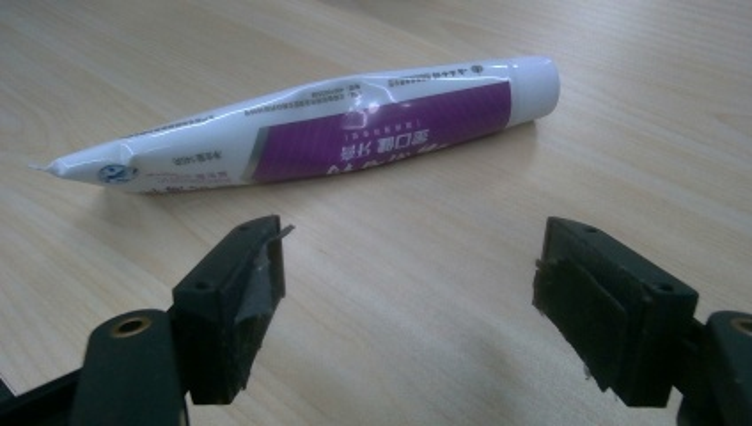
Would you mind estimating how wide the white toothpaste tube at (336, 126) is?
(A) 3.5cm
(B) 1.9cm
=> (A)
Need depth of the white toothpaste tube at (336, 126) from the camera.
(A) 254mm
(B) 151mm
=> (B)
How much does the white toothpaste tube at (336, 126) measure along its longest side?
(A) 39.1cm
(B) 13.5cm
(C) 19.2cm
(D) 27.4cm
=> (C)
